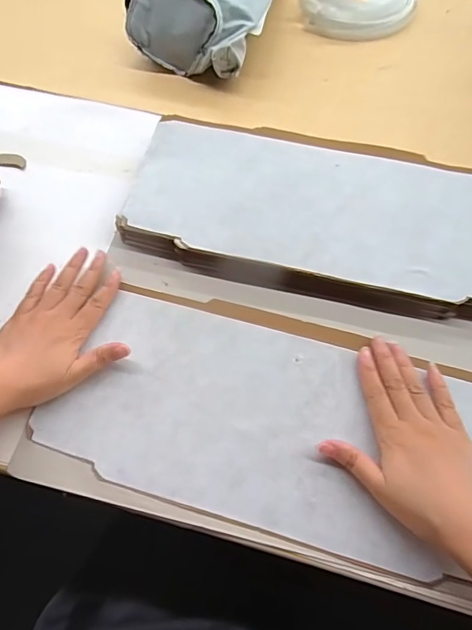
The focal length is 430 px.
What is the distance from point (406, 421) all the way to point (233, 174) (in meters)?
0.31

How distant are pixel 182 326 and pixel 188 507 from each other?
0.547 feet

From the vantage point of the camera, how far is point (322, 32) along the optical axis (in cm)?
63.7

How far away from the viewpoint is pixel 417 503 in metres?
0.33

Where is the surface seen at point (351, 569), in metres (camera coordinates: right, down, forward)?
(0.090, 0.199, 0.346)

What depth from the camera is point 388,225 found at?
0.46m

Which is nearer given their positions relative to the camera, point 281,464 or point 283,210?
point 281,464

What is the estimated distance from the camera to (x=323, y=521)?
1.164ft

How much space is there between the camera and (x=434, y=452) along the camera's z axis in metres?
0.35

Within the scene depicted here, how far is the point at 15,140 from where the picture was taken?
539mm

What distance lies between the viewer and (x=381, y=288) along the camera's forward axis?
0.43 meters

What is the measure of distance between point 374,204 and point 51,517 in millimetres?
1136

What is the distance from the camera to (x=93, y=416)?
1.269ft

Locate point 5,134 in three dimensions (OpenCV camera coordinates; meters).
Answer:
(-0.298, -0.232, 0.542)

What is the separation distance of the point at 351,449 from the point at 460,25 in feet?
2.20

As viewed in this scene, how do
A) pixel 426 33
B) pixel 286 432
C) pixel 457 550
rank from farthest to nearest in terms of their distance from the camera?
pixel 426 33 > pixel 286 432 > pixel 457 550

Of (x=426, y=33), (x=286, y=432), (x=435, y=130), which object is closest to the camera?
(x=286, y=432)

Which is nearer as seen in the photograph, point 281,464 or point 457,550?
point 457,550

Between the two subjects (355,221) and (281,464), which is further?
(355,221)

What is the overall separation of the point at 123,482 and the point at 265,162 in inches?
14.29

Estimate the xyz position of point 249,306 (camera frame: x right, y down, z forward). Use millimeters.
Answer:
(13, -9, 446)

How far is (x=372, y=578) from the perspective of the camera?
0.35m

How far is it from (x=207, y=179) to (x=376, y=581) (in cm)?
40.9
